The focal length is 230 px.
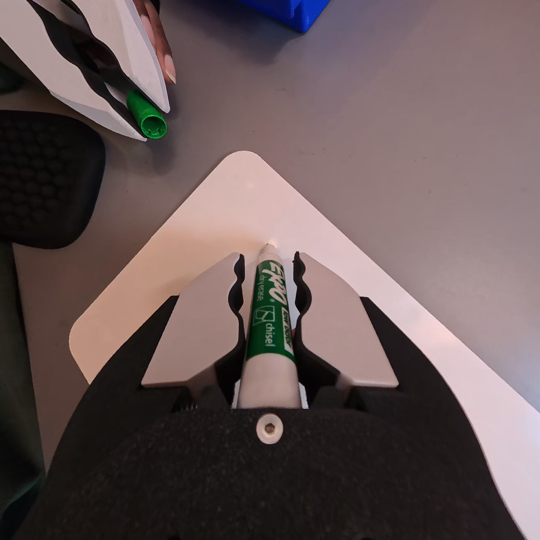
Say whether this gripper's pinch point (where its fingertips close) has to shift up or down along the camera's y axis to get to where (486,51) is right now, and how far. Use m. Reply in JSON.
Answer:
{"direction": "up", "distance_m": 0.133}

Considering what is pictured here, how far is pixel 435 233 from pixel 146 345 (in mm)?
168

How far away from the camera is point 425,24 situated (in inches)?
6.19

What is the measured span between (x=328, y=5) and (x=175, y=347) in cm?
26.2

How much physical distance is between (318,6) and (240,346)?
0.244 metres

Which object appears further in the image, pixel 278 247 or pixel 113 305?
pixel 113 305

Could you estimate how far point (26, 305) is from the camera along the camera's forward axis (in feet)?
0.723

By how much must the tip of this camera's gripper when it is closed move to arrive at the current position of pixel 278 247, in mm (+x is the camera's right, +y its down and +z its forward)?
(7, -8, 22)

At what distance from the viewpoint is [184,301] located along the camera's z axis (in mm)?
90

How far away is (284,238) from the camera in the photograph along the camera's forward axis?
0.166 m

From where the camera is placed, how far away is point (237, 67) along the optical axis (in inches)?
7.46

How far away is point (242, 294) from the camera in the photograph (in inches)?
4.18

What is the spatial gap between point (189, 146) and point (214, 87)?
0.177 ft

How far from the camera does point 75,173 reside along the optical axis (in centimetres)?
19.9

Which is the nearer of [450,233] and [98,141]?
[450,233]

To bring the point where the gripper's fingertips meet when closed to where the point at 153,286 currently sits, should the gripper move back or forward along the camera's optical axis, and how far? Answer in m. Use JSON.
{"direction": "forward", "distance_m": 0.044}

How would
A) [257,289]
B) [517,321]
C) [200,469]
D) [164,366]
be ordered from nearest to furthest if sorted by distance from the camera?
[200,469] < [164,366] < [257,289] < [517,321]

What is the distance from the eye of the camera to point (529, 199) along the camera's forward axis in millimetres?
134

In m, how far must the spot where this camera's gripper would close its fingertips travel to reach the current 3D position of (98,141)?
0.203

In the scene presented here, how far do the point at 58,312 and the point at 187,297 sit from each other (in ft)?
0.663

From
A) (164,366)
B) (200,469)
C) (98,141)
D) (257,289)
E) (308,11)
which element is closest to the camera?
(200,469)

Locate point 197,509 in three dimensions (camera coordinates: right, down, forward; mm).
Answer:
(-13, 41, 39)

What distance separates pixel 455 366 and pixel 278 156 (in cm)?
18.2

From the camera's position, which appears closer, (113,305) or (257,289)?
(257,289)

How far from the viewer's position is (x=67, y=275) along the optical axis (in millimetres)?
212

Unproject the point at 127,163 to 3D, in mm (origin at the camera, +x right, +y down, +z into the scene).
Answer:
(-130, -98, 207)

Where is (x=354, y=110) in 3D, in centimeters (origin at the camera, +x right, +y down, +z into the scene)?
(6.1, -11.5, 16.3)
